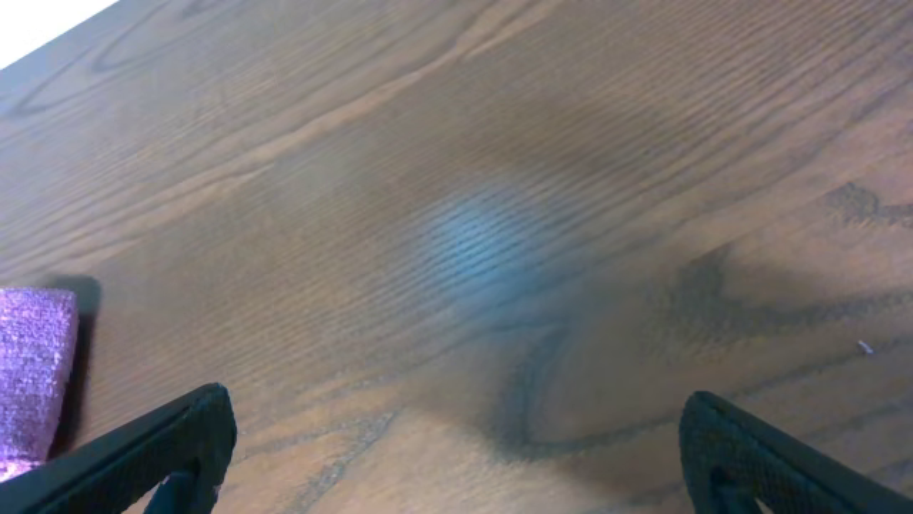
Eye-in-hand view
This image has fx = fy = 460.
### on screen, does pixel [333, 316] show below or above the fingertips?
above

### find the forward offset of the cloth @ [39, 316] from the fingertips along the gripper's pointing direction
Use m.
about 0.156 metres

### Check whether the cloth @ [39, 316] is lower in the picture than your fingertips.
no

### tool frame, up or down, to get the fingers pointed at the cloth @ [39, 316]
down

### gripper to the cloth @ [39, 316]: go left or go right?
left

